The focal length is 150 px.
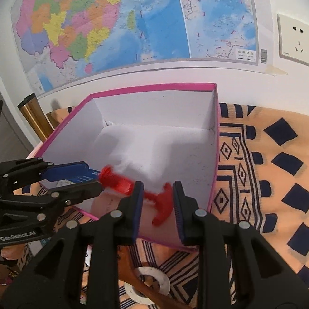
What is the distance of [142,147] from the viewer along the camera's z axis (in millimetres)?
300

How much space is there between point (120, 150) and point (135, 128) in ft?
0.224

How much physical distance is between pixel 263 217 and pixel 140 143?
0.270 meters

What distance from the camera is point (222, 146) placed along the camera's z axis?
0.260 meters

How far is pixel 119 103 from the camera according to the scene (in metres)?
0.313

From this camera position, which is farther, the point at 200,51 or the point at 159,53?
the point at 159,53

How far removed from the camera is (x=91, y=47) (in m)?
0.270

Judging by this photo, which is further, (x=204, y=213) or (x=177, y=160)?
(x=177, y=160)

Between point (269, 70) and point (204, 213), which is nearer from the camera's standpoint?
point (204, 213)

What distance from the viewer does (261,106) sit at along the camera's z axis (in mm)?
229

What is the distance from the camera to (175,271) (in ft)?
0.463

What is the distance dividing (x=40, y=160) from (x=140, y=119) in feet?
0.782

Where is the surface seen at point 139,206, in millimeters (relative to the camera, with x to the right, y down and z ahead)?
(-10, 33, 90)

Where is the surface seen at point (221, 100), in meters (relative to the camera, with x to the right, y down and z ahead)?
(0.137, -0.110, 0.264)

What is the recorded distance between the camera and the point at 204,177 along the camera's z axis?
8.77 inches

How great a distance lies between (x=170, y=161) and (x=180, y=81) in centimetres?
16.5

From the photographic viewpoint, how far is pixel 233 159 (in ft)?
0.780

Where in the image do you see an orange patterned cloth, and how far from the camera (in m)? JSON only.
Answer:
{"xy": [282, 154], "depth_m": 0.210}
